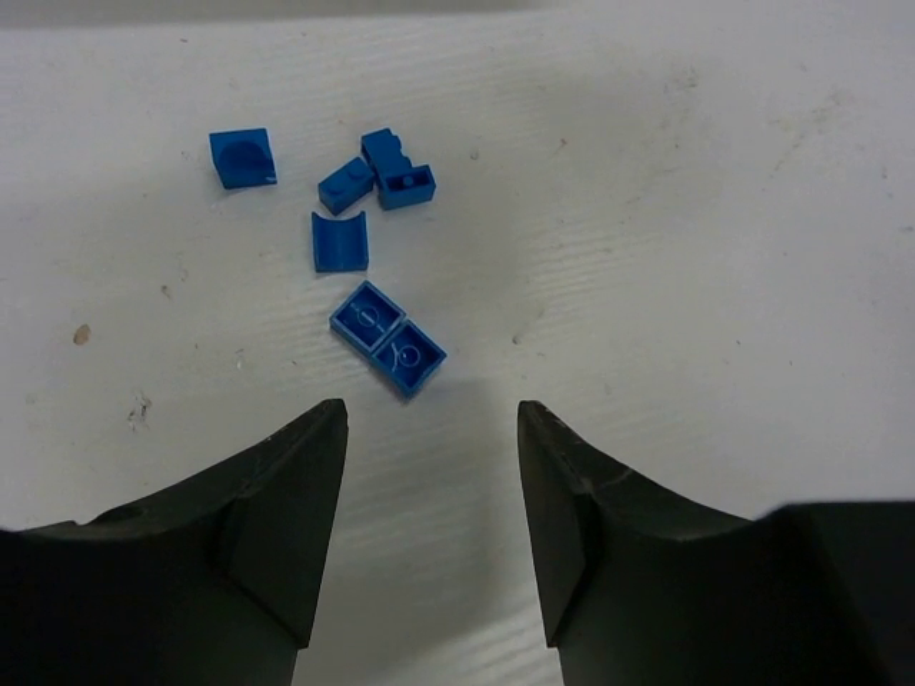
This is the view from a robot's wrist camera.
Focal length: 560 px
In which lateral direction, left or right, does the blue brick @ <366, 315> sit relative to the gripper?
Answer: left
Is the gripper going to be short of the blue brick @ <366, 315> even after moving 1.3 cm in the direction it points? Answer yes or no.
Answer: yes
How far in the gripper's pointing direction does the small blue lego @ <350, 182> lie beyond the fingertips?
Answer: 63 mm
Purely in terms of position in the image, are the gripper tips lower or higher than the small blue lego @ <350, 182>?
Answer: lower
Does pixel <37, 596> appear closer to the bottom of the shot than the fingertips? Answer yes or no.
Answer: yes
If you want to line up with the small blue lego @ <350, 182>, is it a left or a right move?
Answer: left
